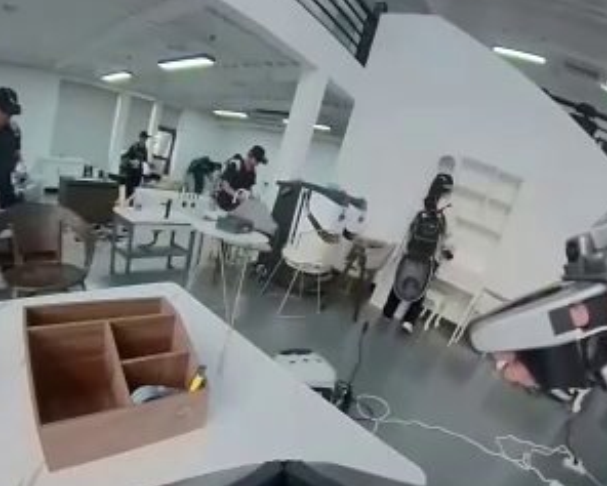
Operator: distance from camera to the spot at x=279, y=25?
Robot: 279 centimetres.
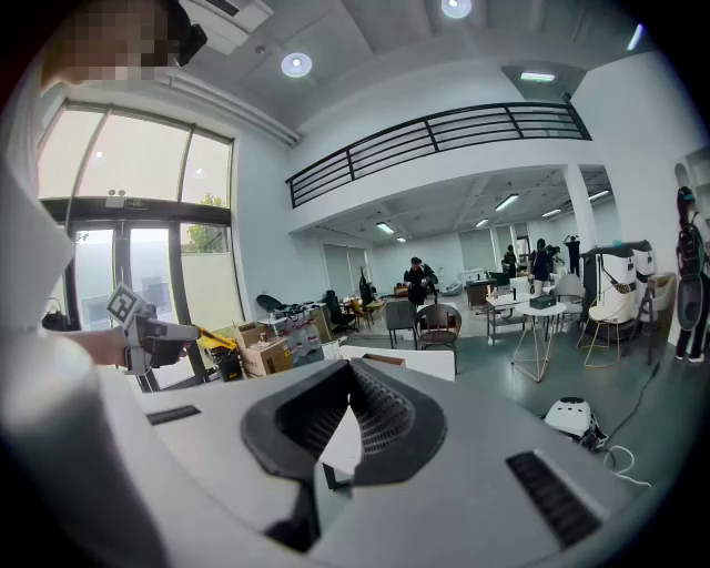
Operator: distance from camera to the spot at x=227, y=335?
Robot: 243 centimetres.
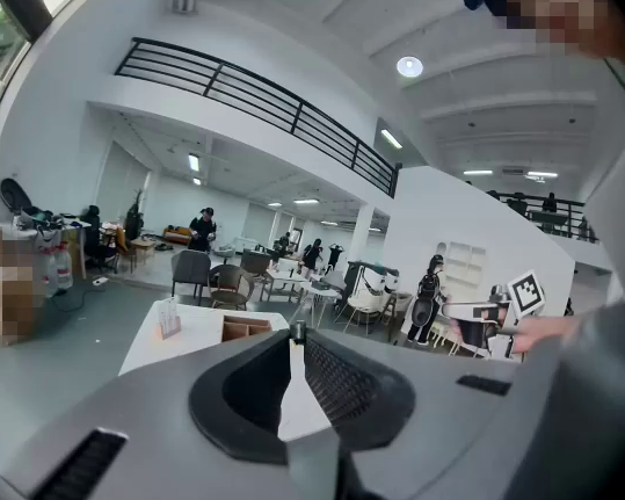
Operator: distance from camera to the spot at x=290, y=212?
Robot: 572 centimetres.
